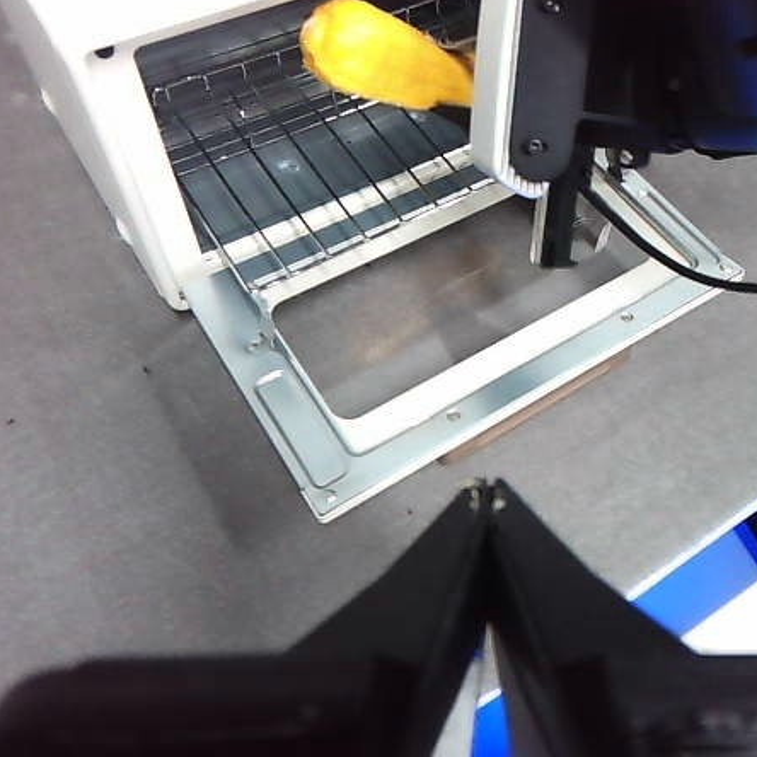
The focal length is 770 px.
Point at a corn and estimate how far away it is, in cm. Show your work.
Location: (362, 50)
Edge pixels: (369, 97), (408, 25)
Apparent span = √((408 - 369)² + (97 - 25)²) = 82 px
True span ≈ 2.8 cm
Depth = focal length × true span / apparent span = 770 × 2.8 / 82 = 26.3 cm
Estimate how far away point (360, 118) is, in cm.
54.0
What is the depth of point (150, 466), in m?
0.414
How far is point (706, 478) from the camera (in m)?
0.440
